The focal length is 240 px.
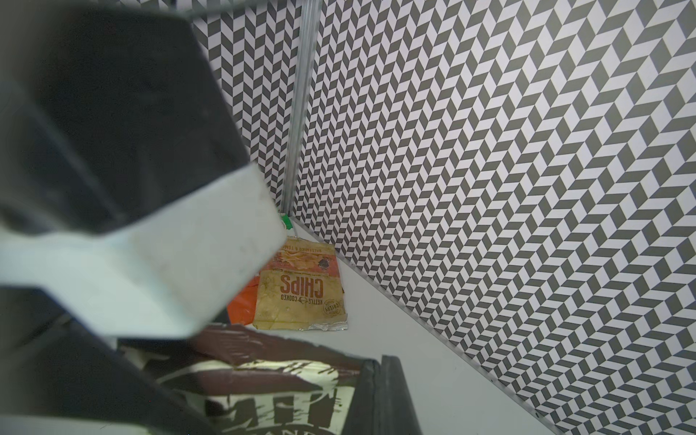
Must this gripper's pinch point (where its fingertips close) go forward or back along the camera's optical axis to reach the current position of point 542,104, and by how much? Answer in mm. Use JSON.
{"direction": "forward", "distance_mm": 315}

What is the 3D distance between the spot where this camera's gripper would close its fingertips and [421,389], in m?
0.557

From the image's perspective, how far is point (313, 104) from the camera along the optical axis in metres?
0.673

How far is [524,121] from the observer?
42.9cm

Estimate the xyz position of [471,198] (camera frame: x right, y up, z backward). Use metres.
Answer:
(0.226, 0.057, -0.517)

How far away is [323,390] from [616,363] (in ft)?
2.058

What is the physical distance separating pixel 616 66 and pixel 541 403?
62.5 cm

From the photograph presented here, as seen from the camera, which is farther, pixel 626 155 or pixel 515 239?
pixel 515 239

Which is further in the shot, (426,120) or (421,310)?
(421,310)

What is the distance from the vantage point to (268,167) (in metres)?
0.726

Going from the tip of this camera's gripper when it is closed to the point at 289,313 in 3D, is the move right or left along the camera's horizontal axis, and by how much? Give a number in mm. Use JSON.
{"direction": "left", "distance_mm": 176}

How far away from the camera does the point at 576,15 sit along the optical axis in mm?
358

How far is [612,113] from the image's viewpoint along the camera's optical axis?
14.38 inches

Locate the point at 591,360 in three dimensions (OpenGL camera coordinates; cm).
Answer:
(44.2, -24.3, -47.3)

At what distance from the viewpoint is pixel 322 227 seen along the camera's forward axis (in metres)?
0.779

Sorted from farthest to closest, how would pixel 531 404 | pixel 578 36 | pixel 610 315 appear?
pixel 531 404, pixel 610 315, pixel 578 36

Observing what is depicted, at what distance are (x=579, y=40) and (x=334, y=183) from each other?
1.808ft

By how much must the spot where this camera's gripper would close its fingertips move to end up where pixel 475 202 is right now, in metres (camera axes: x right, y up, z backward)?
(0.228, 0.100, -0.420)

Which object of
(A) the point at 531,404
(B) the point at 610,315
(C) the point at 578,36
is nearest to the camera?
(C) the point at 578,36

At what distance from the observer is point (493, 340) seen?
0.572 metres

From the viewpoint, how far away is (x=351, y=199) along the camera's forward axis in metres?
0.689

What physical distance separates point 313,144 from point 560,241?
2.043 feet

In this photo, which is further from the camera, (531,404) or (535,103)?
(531,404)

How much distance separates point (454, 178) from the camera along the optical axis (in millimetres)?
524

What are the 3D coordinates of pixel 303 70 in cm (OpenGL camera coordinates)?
(-15.8, 37.8, -62.9)

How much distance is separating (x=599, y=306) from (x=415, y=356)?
1.259 ft

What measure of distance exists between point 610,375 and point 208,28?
39.18 inches
